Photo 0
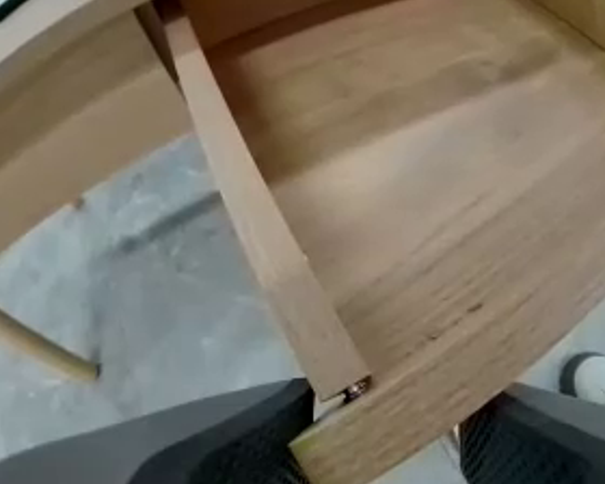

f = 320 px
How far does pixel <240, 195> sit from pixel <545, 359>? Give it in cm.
49.0 centimetres
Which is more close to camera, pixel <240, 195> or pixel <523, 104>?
pixel <240, 195>
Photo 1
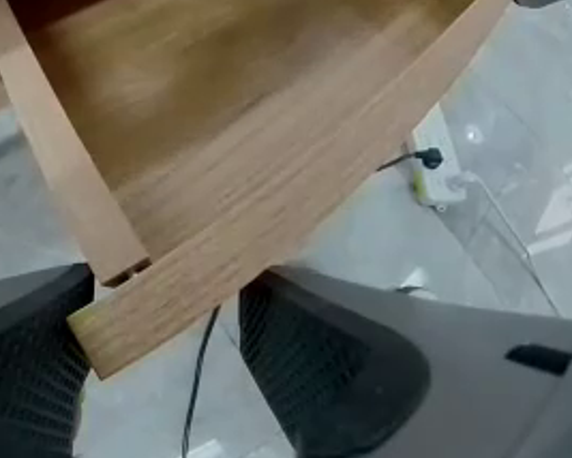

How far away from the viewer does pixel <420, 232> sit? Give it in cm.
60.2 centimetres
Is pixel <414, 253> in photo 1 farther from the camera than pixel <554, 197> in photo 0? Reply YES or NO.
YES
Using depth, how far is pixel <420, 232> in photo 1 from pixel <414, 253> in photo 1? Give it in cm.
4.0 centimetres
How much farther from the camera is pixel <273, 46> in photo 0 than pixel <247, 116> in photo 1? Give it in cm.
8.7 centimetres
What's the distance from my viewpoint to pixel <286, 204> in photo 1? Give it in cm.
10.3 centimetres
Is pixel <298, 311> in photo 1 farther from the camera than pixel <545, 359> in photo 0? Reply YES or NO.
NO
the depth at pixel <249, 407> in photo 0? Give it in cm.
9.2 centimetres
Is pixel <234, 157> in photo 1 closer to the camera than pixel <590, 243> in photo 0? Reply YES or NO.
NO
